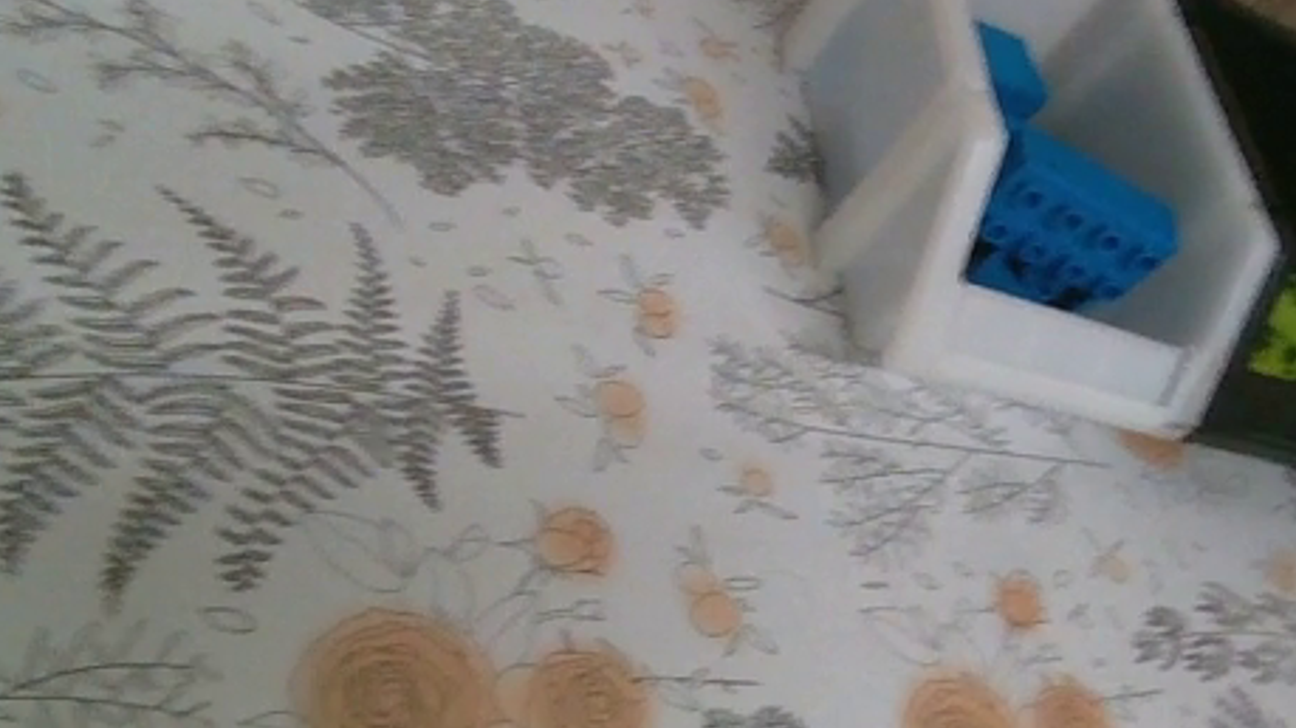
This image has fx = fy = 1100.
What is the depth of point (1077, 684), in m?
0.32
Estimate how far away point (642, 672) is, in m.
0.25
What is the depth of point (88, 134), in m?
0.25
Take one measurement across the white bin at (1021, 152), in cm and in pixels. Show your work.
Physical span ≈ 17.7 cm
Edge pixels: (788, 43), (1268, 269)
Span in the image = √((1268 - 788)² + (269 - 43)²) = 531 px
